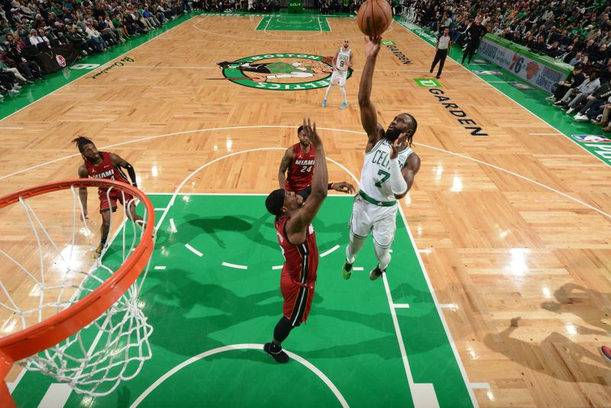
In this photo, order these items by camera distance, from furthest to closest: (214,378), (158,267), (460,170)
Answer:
(460,170) > (158,267) > (214,378)

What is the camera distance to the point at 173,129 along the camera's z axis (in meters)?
8.56

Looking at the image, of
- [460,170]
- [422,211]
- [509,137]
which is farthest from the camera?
[509,137]

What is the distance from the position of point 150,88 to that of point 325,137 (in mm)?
6431

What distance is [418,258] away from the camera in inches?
197

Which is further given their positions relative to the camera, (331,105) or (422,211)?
(331,105)

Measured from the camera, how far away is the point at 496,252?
517 cm

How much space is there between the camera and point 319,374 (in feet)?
11.7

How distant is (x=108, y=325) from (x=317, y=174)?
311cm

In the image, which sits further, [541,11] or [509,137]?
[541,11]

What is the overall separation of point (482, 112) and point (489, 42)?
7.78 m

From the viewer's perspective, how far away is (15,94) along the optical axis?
10.5 m

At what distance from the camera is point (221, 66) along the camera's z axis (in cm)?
1347

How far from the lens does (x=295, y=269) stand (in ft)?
10.3

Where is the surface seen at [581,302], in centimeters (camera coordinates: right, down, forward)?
(348, 124, 442)

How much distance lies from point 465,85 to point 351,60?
4.89 meters

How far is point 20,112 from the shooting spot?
9.27 m

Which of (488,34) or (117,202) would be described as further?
(488,34)

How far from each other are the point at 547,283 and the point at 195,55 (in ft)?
48.5

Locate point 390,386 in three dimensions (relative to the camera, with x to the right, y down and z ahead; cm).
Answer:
(84, 180, 345)

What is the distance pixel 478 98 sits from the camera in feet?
35.8

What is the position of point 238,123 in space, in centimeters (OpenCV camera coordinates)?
(-171, -206, 896)

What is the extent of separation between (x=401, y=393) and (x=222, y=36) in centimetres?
1918
